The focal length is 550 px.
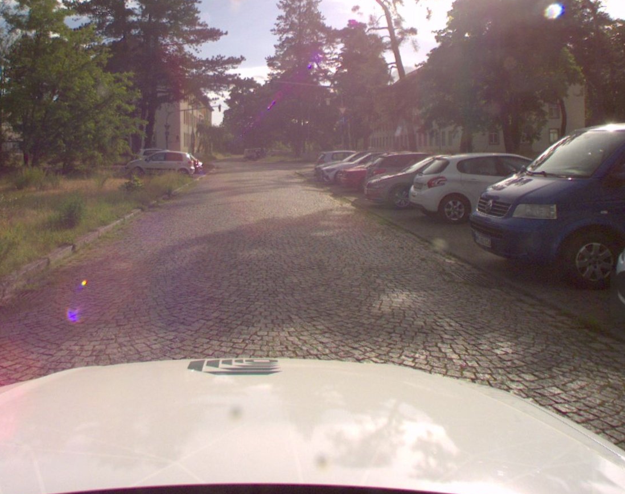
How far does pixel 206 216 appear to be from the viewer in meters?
12.7

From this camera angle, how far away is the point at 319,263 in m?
7.77

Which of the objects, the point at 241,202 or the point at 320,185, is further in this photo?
the point at 320,185

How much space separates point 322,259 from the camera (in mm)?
7940

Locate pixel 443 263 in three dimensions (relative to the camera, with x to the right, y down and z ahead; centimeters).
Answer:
(179, 18, 846)

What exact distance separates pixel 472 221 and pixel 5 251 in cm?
648

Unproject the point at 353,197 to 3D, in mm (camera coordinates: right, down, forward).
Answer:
(1239, -1680, 18817)

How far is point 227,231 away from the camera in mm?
10355

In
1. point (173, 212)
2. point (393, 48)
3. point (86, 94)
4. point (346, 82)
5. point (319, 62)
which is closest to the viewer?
point (173, 212)

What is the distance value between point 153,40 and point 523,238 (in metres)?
48.5

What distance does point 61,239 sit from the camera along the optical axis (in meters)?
8.54

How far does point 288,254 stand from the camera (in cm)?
826

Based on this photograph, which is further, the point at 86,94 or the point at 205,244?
the point at 86,94

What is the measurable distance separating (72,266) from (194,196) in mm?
11325

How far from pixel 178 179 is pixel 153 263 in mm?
18048

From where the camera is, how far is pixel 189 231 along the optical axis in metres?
10.4

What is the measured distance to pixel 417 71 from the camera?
101 ft

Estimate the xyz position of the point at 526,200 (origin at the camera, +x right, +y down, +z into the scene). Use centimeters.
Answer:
(251, -60, 715)

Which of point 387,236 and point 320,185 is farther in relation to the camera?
point 320,185

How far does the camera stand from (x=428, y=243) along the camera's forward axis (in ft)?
33.6

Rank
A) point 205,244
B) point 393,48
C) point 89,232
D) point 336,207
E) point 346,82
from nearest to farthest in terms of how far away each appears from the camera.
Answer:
point 205,244 → point 89,232 → point 336,207 → point 393,48 → point 346,82

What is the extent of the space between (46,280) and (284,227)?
5.04 metres

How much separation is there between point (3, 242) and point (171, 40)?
46.5m
